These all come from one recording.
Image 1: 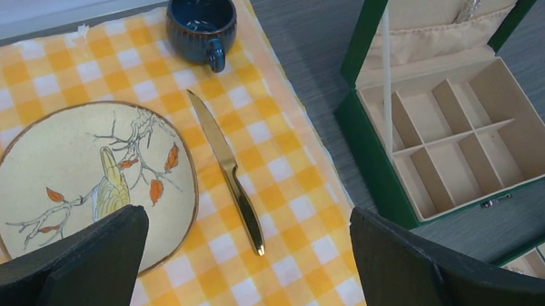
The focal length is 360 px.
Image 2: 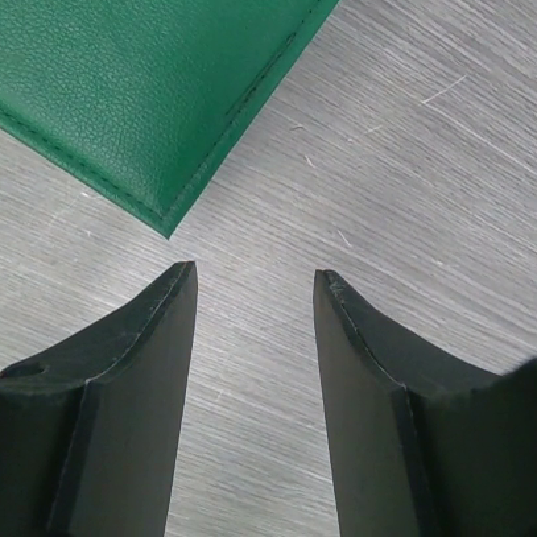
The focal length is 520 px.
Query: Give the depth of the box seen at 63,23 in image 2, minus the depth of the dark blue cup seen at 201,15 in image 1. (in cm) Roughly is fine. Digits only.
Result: -29
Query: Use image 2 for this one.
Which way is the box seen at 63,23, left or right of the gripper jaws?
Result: left
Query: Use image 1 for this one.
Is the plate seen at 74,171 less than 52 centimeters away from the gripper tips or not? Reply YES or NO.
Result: YES.
